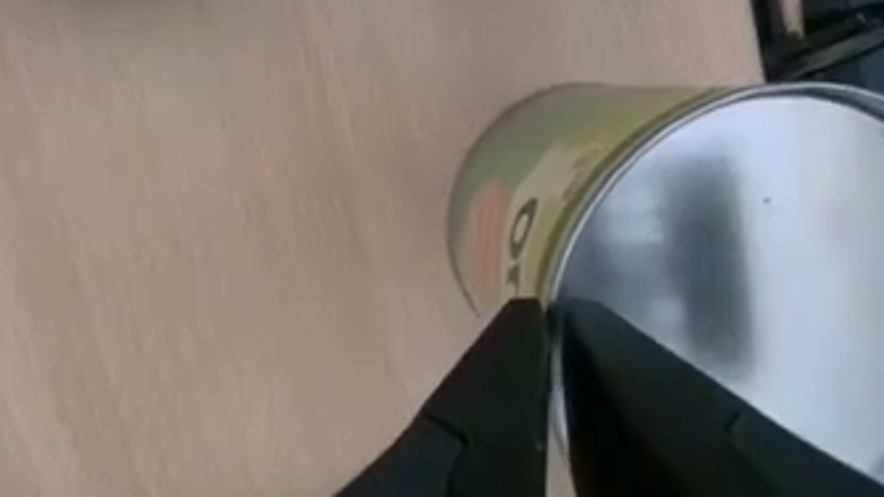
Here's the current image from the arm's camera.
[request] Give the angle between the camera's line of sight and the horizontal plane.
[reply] 79 deg.
